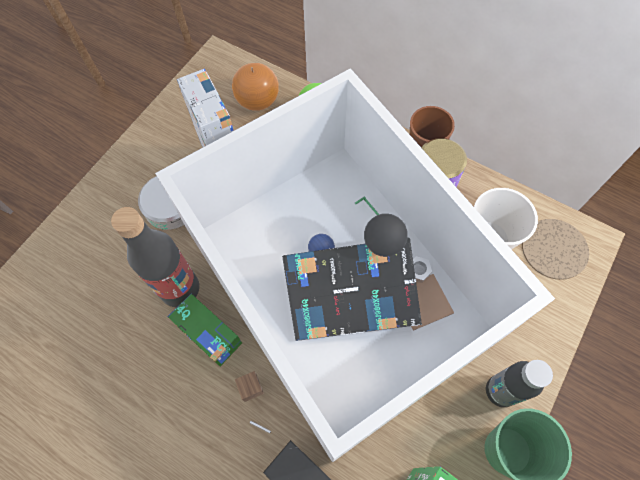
Using depth, how far is the point at 433,269 from the box at 205,329? [mm] Format: JSON
Answer: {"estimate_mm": 341}
What is the distance between the cup at 508,215 and the point at 392,222, measured point to point? [mm] Format: JSON
Answer: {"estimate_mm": 225}
Could you check if the ball at 385,235 is closer to the camera than 1000 mm? Format: JSON
Answer: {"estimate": true}
How far would I have to move to get from the nut at 426,267 to the ball at 385,235 in a straight line? [mm] Format: JSON
Answer: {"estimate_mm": 135}
What distance is the nut at 426,267 from the camera at? [mm] Format: JSON
Answer: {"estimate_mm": 765}
Tell me the distance between the point at 559,406 and the point at 174,303. [mm] Format: JSON
Answer: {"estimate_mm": 1261}
